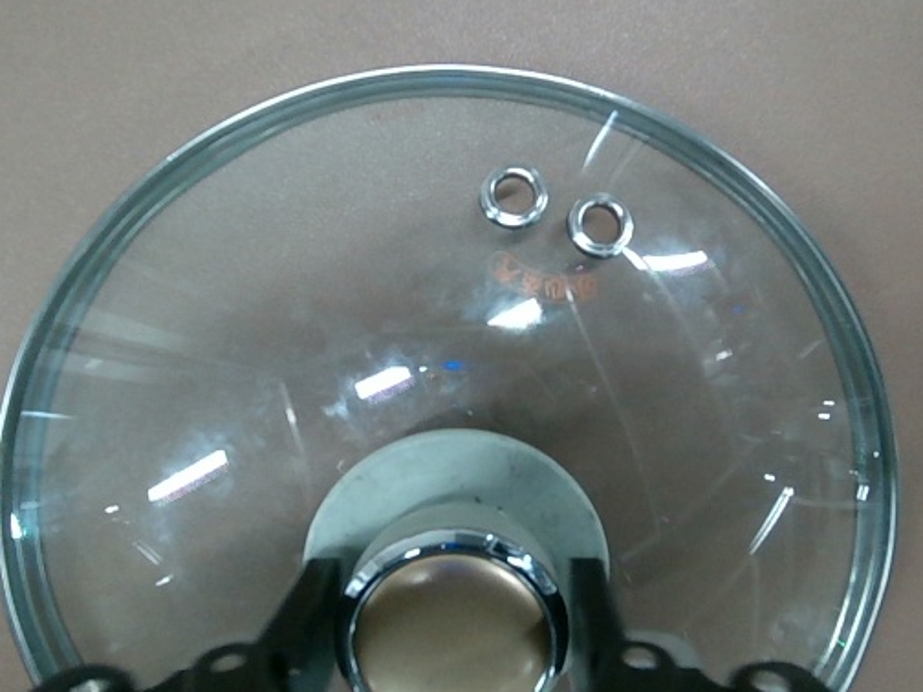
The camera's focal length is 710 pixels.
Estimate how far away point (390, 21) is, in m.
0.18
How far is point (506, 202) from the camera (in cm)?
18.3
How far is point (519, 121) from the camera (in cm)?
18.1
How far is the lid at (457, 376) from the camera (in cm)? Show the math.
Actual span ≈ 23.0 cm
Endpoints: (15, 372), (879, 381)
Apparent span = √((879 - 15)² + (381 - 372)²) = 864 px
Depth = focal length · actual span / apparent span = 710 · 23.0 / 864 = 18.9 cm
